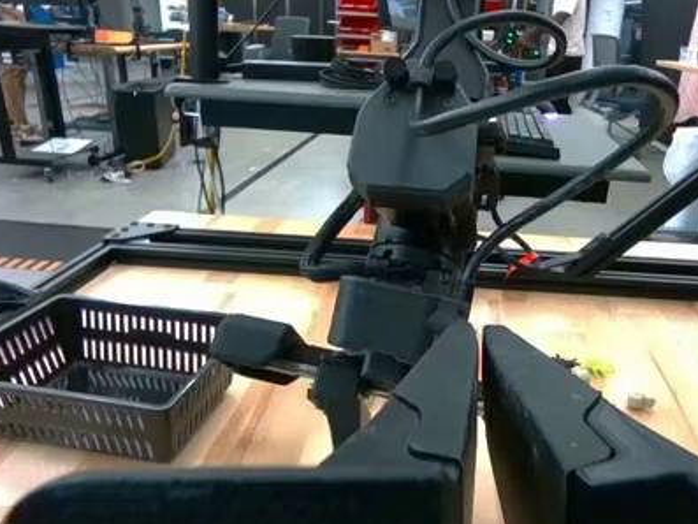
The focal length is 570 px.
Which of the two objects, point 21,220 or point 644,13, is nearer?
point 21,220

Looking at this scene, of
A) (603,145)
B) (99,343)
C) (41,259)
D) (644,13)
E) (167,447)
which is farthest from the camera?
(644,13)

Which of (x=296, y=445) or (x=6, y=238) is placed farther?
(x=6, y=238)

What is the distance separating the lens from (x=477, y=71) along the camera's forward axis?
1.114 feet

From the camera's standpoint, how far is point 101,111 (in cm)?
480.5

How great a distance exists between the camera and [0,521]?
0.331 m

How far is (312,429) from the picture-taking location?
1.282 feet

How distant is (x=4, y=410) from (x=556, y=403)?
15.08 inches

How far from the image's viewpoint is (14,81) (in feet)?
13.184

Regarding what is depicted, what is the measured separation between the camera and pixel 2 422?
37.7 centimetres

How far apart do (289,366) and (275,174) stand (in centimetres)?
365.4

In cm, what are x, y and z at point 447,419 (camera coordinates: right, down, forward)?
(1.2, 1.9, 6.7)

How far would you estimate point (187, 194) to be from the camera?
363.2 cm

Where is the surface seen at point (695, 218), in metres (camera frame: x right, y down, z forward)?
(1.860, -0.230, 2.824)

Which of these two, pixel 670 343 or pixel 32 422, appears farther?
pixel 670 343

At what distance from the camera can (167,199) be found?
11.559 feet

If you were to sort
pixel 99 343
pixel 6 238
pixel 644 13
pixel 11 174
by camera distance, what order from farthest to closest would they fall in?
1. pixel 644 13
2. pixel 11 174
3. pixel 6 238
4. pixel 99 343

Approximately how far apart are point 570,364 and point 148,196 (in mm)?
3459

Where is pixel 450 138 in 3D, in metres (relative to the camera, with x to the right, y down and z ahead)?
(0.048, -0.057, 0.259)

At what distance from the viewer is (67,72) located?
4.897m

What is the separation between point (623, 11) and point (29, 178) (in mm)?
4405

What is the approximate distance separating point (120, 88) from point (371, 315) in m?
3.913

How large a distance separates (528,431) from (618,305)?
1.768ft
